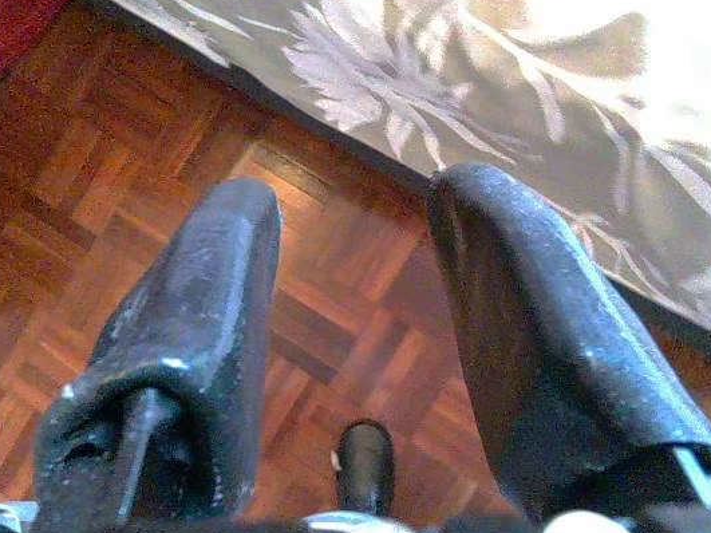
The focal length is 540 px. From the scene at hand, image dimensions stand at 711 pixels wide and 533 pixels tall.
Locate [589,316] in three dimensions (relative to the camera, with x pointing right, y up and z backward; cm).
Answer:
(2.6, -0.6, -6.1)

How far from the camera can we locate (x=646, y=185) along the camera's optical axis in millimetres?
329

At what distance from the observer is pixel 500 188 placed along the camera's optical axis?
3.06 inches

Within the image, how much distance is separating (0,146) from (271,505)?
2.193 ft

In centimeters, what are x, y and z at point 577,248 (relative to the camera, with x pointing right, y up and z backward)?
(2.8, 0.2, -6.8)

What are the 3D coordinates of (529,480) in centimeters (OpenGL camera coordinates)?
(2.2, -2.7, -6.9)

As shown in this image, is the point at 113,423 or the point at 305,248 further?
the point at 305,248

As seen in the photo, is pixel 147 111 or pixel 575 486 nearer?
pixel 575 486

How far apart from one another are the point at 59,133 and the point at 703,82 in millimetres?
817

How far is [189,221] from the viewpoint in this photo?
0.075 meters

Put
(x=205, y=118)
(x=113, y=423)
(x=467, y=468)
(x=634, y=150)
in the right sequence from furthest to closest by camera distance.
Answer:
1. (x=205, y=118)
2. (x=467, y=468)
3. (x=634, y=150)
4. (x=113, y=423)

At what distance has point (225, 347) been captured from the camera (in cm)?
6.0

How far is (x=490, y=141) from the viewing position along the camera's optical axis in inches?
15.43

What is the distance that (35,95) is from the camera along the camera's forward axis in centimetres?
81.1

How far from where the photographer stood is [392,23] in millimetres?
326

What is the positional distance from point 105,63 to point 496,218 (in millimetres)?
870

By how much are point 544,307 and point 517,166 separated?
0.362 m

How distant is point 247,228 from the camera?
7.3 centimetres

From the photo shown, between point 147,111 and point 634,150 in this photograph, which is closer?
point 634,150

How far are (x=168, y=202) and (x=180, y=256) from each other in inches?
28.95

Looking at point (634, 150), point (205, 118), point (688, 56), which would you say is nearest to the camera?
point (688, 56)

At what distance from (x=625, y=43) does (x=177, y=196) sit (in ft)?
2.014

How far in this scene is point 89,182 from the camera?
0.782 meters
